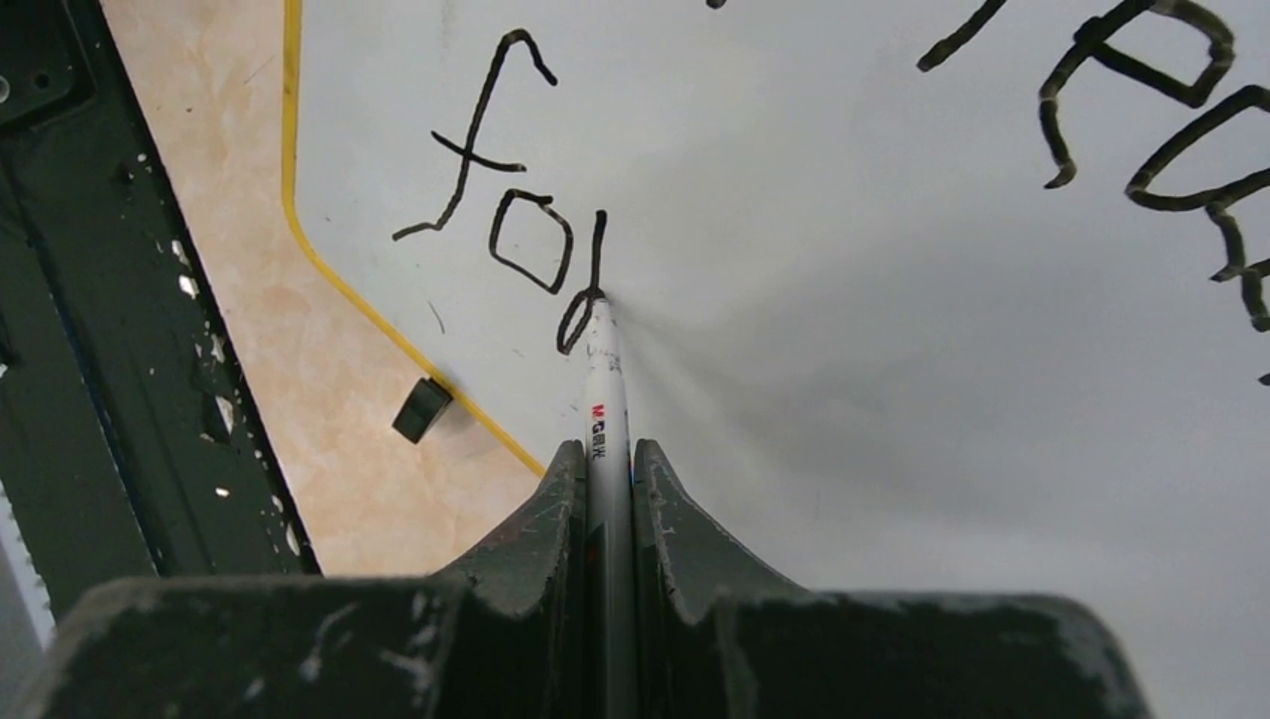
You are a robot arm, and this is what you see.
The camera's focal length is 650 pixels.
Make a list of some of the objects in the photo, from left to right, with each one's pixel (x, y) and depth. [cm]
black metal beam: [134, 441], 29.4 cm
small black block: [427, 400], 24.8 cm

